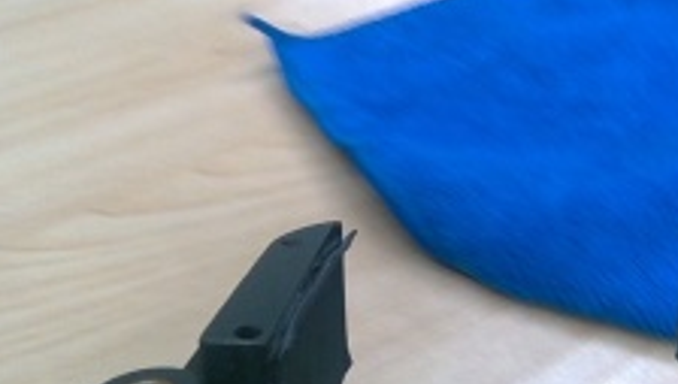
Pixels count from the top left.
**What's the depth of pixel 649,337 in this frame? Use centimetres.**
~15.1 cm.

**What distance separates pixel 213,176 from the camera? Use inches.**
~7.8 in.

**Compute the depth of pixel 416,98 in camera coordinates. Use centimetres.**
~21.2 cm.

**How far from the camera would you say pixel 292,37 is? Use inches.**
~9.3 in.

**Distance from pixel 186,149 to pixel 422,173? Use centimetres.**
~7.1 cm.

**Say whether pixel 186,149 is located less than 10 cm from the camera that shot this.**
No.

